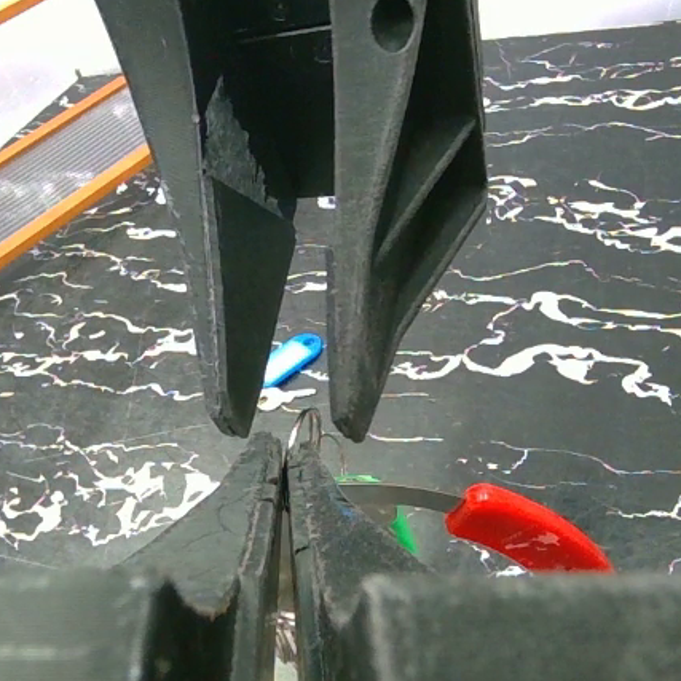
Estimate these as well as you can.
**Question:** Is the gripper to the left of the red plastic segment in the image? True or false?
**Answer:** true

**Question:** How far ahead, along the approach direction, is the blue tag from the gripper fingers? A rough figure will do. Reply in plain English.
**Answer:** Close to 17 cm.

